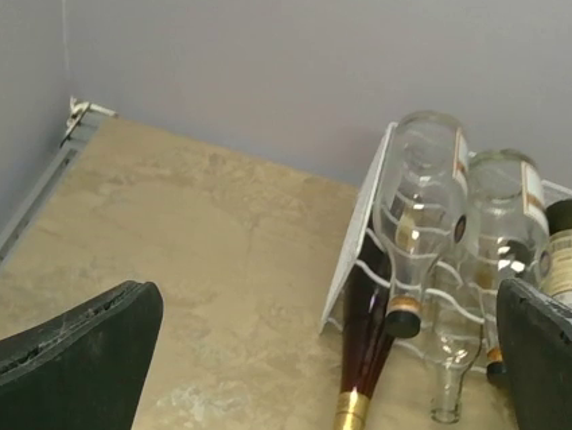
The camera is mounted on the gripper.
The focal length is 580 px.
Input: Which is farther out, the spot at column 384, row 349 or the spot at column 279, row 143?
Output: spot at column 279, row 143
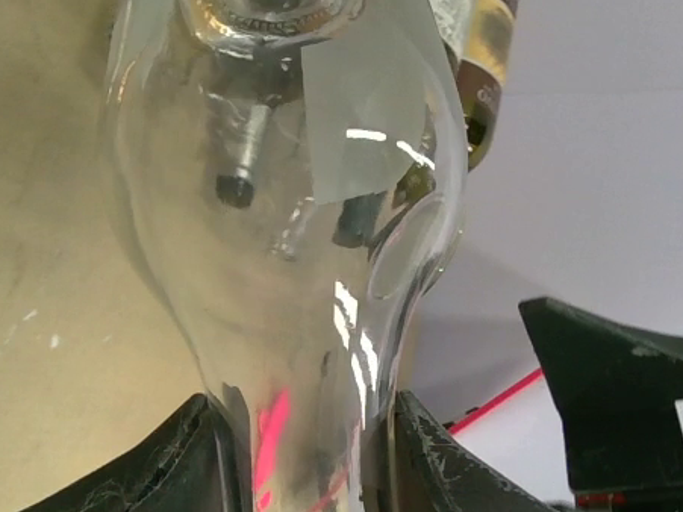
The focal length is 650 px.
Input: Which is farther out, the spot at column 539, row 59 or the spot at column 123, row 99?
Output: spot at column 539, row 59
